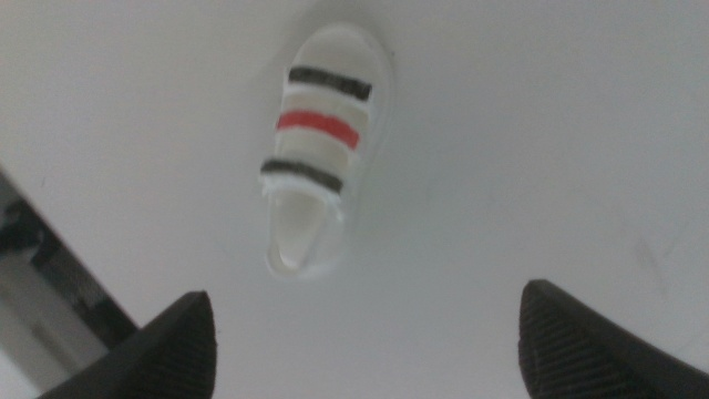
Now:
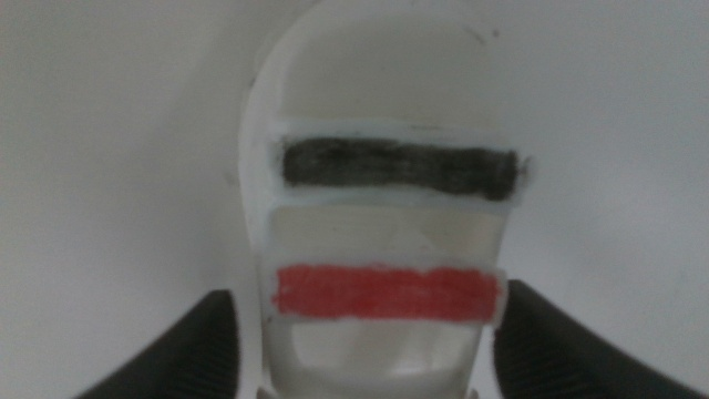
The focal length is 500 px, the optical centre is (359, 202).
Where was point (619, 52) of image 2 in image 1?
[484, 89]
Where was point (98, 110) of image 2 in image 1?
[249, 84]
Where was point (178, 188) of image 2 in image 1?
[273, 125]
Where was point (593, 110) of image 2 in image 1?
[470, 116]
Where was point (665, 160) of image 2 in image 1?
[509, 149]
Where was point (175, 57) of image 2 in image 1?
[285, 65]
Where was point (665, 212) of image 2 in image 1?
[510, 179]
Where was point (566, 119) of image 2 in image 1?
[457, 119]
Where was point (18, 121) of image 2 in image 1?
[217, 84]
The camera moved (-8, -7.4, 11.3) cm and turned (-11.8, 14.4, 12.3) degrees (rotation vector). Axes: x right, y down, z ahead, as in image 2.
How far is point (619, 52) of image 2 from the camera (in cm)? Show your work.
Same point in image 1: (484, 89)
Lens distortion: small
Corrected for the turn = (484, 89) rotated by (11.8, -14.4, -12.3) degrees = (321, -34)
Shift in x = 321 - 619 = -298 px
Pixels from centre = 321 - 359 = -38 px
Depth = (focal length * move right - pixels from centre * move ahead) / shift = (500 * (-8) - (-38) * 11.3) / (-298) = (-4000 - (-429.4)) / (-298) = -3570.6 / (-298) = 12.0 cm
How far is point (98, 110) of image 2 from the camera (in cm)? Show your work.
Same point in image 1: (249, 84)
Lens distortion: small
Corrected for the turn = (249, 84) rotated by (11.8, -14.4, -12.3) degrees = (52, -4)
Shift in y = -4 - 110 = -114 px
Pixels from centre = -4 - 202 = -206 px
Depth = (focal length * move down - pixels from centre * move ahead) / shift = (500 * (-7.4) - (-206) * 11.3) / (-114) = (-3700 - (-2327.8)) / (-114) = -1372.2 / (-114) = 12.0 cm
